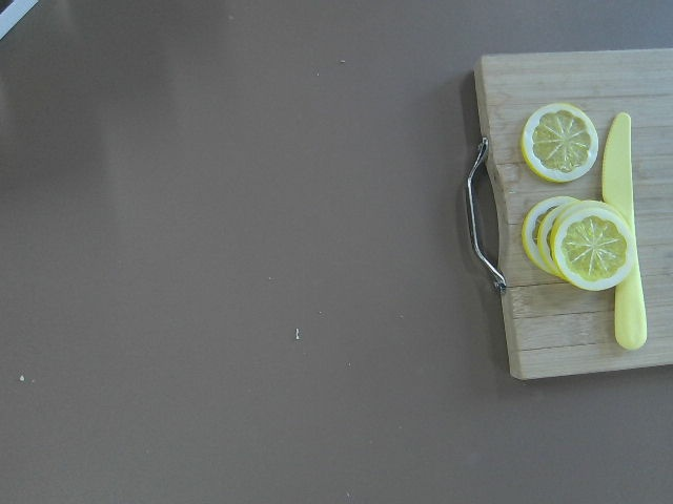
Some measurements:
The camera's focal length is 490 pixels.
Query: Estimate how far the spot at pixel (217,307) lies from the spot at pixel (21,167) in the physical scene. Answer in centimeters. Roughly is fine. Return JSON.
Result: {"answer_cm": 17}
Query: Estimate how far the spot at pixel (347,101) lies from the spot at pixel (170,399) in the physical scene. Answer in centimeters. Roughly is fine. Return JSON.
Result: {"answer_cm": 25}
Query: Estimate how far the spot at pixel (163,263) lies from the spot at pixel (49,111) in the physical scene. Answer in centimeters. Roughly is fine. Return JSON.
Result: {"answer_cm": 14}
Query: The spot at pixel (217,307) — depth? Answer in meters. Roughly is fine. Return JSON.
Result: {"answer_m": 0.34}
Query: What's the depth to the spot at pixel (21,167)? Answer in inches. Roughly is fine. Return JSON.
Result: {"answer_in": 14}
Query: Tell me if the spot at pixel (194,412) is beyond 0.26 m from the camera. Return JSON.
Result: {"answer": true}
